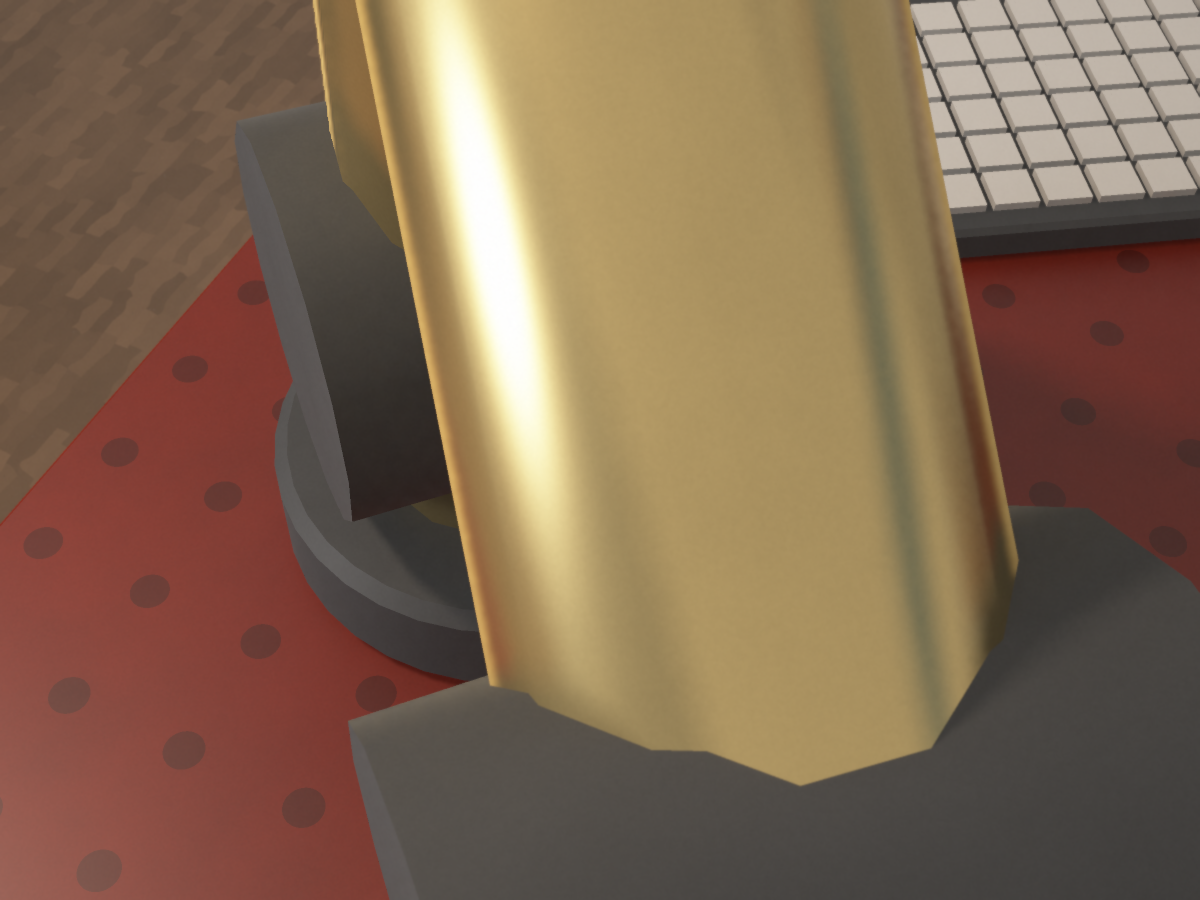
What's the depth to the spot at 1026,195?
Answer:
The depth is 534 mm.
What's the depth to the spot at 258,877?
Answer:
The depth is 396 mm.
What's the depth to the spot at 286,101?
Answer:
The depth is 1484 mm.
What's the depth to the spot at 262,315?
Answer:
The depth is 512 mm.
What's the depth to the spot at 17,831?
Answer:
The depth is 401 mm.
